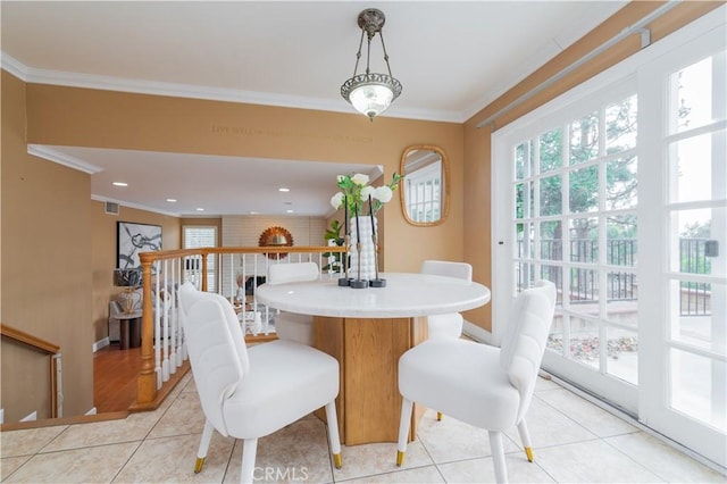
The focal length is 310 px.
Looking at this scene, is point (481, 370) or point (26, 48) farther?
point (26, 48)

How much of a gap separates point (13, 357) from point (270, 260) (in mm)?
5793

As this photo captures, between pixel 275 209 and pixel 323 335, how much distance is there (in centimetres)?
615

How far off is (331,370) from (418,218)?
2.25 m

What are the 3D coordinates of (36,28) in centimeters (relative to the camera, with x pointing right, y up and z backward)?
(-204, 133, -194)

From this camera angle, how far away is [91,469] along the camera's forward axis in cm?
133

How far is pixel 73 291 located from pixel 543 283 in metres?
3.91

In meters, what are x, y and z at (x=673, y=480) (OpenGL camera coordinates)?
(1.25, -0.96, -1.25)

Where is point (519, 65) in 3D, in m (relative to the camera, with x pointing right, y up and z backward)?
(1.21, 1.37, -2.40)

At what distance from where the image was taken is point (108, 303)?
5703 millimetres

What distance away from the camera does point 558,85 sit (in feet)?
7.04

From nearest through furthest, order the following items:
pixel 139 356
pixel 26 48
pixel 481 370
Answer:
pixel 481 370
pixel 26 48
pixel 139 356

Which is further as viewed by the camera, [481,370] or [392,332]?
[392,332]

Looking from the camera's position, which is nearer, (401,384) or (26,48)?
(401,384)

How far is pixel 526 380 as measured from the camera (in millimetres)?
1022

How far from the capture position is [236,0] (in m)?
1.73

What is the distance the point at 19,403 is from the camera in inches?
91.6

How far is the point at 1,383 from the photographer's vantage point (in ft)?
7.04

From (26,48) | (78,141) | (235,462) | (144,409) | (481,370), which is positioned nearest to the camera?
(481,370)

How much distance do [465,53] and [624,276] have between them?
1800 mm

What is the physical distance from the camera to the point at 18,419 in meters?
2.29

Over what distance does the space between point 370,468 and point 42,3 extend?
297 cm

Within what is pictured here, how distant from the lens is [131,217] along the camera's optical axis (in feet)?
20.8
